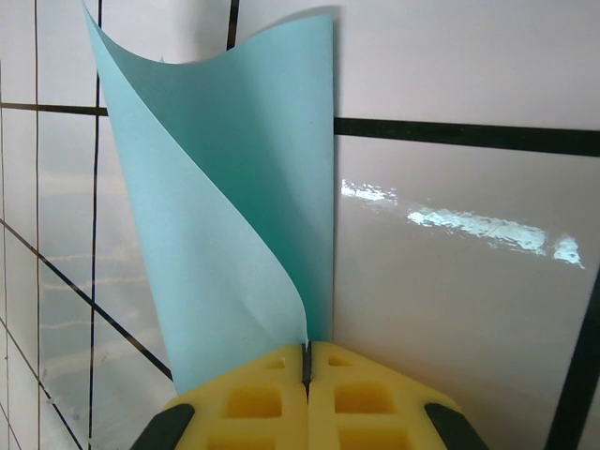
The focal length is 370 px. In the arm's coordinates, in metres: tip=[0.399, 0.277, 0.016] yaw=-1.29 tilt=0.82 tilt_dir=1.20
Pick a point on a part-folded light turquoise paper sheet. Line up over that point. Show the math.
Part-folded light turquoise paper sheet: pixel (223, 138)
Where the gripper would land: (318, 360)
Offset right in the image ≈ -0.021 m
Offset up in the image ≈ 0.059 m
Image right, in the arm's axes = (cos(yaw), sin(yaw)) = (cos(-1.29), sin(-1.29)) = (0.277, -0.961)
Image up, in the arm's axes = (-sin(yaw), cos(yaw)) = (0.961, 0.277)
Move = offset right × image right + offset up × image up = -0.021 × (0.277, -0.961) + 0.059 × (0.961, 0.277) = (0.051, 0.037) m
Target = tip + move = (0.399, 0.277) + (0.051, 0.037) = (0.450, 0.314) m
Length of the move = √(0.051² + 0.037²) = 0.063 m
Lined up to begin with (within 0.02 m)? 0.063 ≥ 0.02, so no
